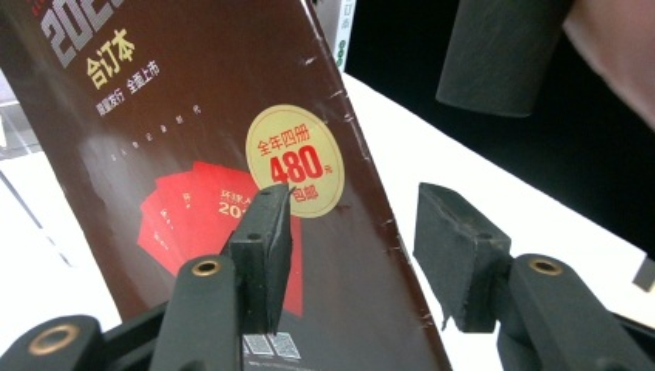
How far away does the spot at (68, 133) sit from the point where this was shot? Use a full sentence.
The spot at (68, 133) sits 18.3 cm from the camera.
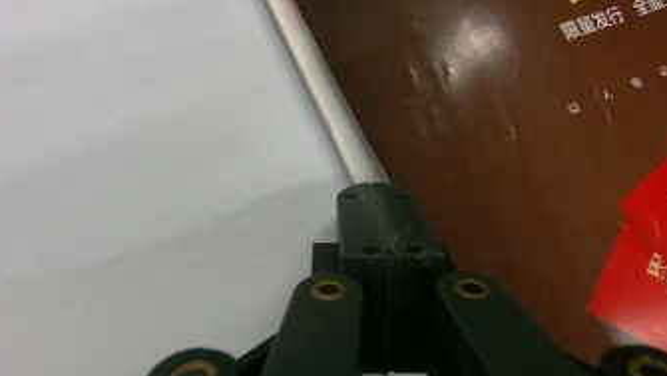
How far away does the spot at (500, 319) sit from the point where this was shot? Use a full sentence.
The spot at (500, 319) sits 6.4 cm from the camera.
